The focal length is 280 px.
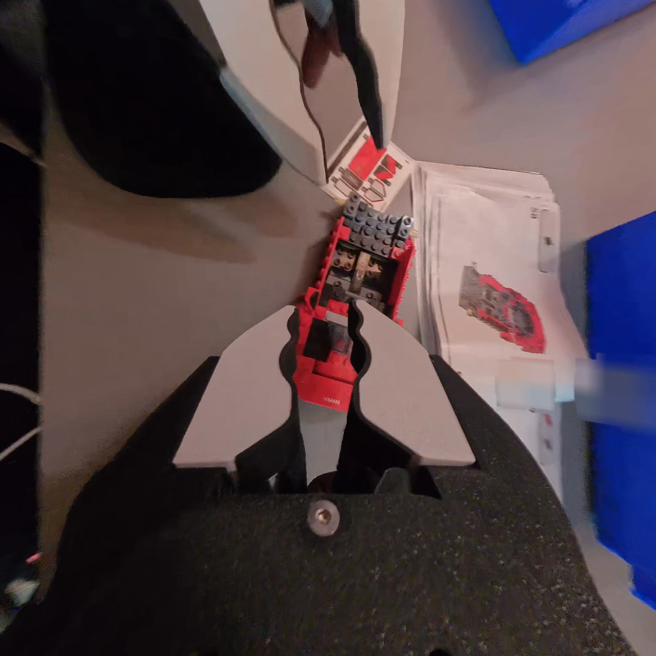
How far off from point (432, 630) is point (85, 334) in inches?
7.86

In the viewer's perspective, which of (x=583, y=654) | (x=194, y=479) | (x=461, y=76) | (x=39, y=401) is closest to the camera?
(x=583, y=654)

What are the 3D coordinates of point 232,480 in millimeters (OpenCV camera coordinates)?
(-22, 35, 64)

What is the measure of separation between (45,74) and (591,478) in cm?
49.3

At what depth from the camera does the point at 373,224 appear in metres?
0.189

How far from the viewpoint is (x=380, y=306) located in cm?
18.9

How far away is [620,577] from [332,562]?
0.386m

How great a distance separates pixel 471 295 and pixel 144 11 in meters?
0.273

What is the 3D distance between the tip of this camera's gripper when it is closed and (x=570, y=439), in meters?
0.256

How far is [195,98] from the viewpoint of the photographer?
0.164m

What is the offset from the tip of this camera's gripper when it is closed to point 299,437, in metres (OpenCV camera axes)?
(-0.017, 0.081, 0.034)

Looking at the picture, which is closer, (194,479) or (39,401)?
(194,479)

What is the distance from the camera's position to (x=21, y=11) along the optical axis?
15.8 cm

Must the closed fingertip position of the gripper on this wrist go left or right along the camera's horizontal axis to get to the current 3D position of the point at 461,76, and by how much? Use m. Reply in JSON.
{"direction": "right", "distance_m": 0.110}

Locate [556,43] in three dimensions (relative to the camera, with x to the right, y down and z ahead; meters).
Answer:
(0.185, -0.230, 0.223)

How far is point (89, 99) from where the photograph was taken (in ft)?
0.497

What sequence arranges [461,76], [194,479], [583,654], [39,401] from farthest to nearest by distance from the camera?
[461,76]
[39,401]
[194,479]
[583,654]

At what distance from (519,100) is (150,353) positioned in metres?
0.351

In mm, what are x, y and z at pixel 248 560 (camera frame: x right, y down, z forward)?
(-13, 38, 45)

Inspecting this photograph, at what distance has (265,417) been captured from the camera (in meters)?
0.073

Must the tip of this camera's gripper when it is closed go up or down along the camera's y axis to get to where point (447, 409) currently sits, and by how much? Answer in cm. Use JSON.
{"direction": "down", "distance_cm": 3.2}

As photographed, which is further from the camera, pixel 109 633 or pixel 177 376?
pixel 177 376

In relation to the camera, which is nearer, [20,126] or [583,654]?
[583,654]

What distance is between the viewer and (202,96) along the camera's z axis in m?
0.165

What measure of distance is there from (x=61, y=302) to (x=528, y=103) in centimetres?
38.0

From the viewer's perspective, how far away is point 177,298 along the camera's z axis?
0.171 meters

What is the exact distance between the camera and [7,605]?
0.719 feet
